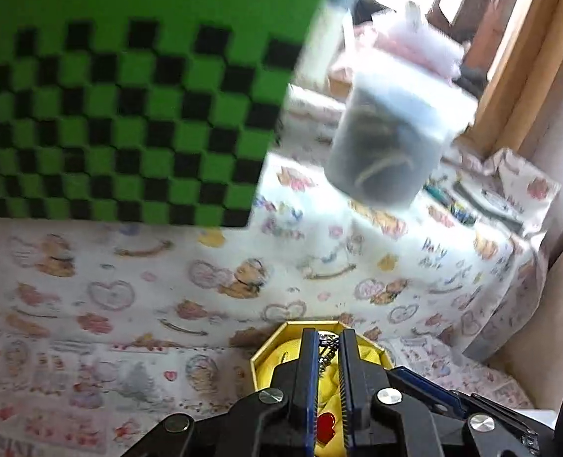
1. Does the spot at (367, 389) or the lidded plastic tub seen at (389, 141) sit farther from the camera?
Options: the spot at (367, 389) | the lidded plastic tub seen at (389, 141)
the lidded plastic tub seen at (389, 141)
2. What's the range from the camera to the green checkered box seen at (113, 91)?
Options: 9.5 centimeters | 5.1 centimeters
9.5 centimeters
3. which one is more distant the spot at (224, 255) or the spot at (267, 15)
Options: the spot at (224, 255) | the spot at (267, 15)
the spot at (224, 255)
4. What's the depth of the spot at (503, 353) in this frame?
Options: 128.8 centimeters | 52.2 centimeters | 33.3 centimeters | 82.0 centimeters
33.3 centimeters
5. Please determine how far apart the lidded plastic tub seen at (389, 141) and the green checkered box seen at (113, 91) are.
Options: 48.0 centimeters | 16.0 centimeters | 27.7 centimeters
16.0 centimeters
